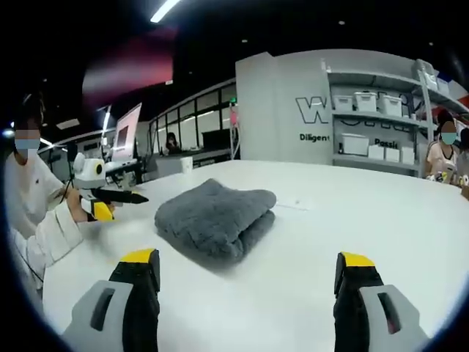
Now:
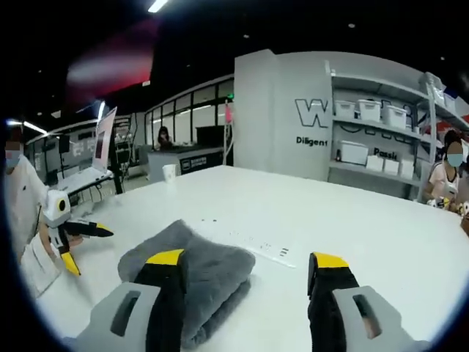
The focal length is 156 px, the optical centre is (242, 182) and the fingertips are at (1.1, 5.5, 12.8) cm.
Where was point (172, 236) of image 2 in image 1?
[206, 189]
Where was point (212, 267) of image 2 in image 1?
[242, 197]
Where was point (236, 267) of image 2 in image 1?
[262, 195]
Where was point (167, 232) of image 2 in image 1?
[202, 186]
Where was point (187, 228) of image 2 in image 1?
[218, 182]
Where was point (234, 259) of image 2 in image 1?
[260, 193]
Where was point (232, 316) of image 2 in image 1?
[263, 241]
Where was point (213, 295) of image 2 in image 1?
[248, 208]
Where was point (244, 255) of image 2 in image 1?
[267, 192]
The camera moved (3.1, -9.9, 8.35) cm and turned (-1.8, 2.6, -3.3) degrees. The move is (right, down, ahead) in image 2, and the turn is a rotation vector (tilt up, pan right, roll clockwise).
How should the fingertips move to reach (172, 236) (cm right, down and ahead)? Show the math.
Match in image 1: (206, 189)
Lens distortion: too large to triangulate
Estimated depth ≈ 24.8 cm
Right of the camera ≈ -12.7 cm
Down from the camera ≈ 9.7 cm
Offset = (right, down, depth) - fingertips = (-12.7, 9.7, 24.8) - (1.1, 5.5, 12.8) = (-13.8, 4.2, 12.0) cm
Would closing now pinch that exact spot? no
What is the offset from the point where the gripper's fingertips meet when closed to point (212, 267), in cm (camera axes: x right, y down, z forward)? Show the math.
Match in image 1: (242, 197)
Lens distortion: too large to triangulate
Estimated depth ≈ 18.6 cm
Right of the camera ≈ -4.1 cm
Down from the camera ≈ 11.5 cm
Offset = (right, down, depth) - fingertips = (-4.1, 11.5, 18.6) - (1.1, 5.5, 12.8) = (-5.2, 6.0, 5.8) cm
Would closing now pinch that exact spot? no
